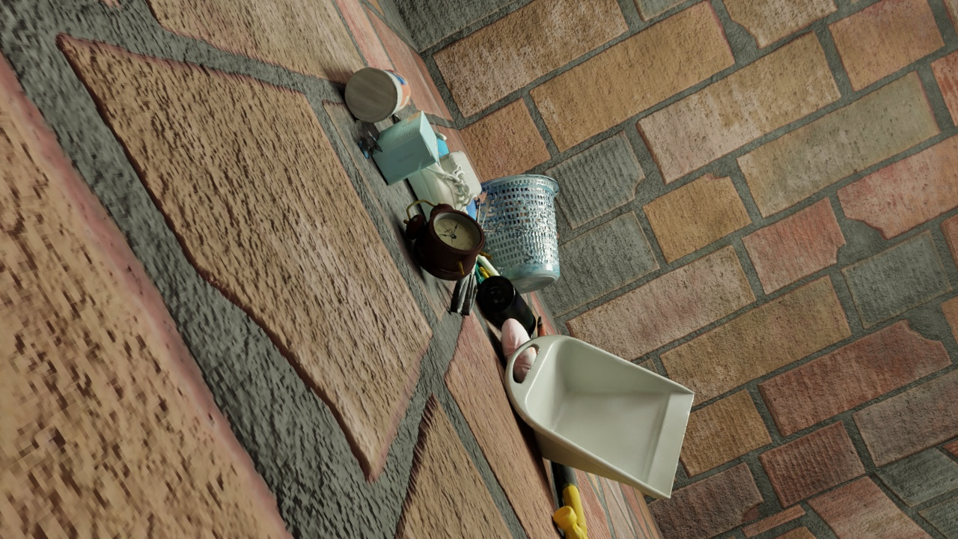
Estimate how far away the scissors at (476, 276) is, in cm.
95.7
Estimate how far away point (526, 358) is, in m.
1.170
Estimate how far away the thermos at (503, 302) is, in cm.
128.7
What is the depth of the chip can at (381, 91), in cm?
100.5
